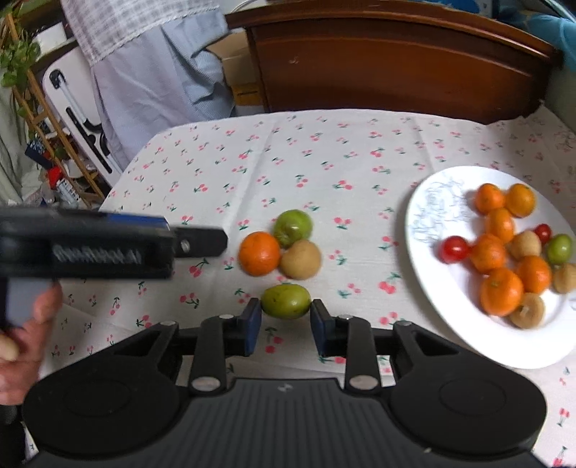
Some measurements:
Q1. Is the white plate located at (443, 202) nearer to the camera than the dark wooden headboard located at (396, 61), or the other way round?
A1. the white plate

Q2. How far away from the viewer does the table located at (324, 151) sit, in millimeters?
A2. 286 millimeters

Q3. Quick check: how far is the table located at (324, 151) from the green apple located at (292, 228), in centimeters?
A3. 13.1 centimeters

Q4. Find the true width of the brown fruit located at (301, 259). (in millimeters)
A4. 31 millimeters

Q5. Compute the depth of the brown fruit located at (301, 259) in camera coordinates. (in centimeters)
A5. 18.5 centimeters

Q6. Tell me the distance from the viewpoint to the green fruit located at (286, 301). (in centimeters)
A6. 14.1 centimeters

